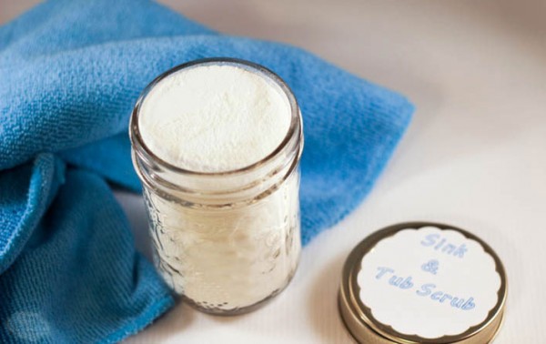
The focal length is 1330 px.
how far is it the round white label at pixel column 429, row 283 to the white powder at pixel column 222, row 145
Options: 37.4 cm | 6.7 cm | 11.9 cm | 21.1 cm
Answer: 11.9 cm
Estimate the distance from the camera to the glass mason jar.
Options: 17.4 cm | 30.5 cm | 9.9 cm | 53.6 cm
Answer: 53.6 cm
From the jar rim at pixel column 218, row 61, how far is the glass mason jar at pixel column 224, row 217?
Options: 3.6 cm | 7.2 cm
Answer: 7.2 cm
